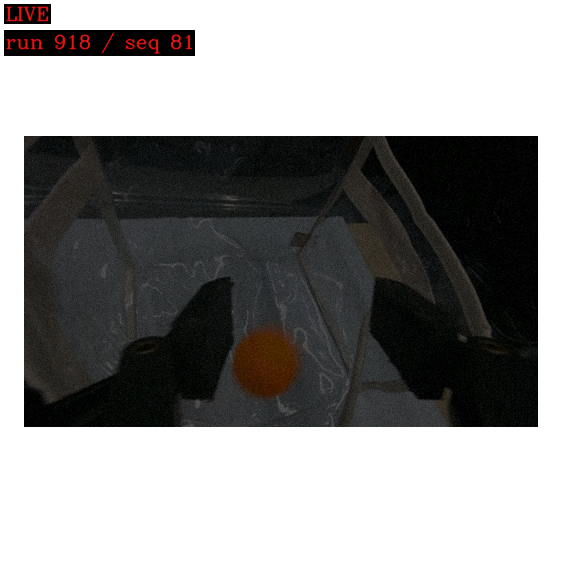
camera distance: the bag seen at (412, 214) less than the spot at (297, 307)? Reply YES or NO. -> YES
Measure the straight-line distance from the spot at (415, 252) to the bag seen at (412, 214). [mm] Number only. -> 39
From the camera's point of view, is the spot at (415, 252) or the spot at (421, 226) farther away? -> spot at (415, 252)
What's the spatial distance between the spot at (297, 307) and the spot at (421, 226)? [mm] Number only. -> 201
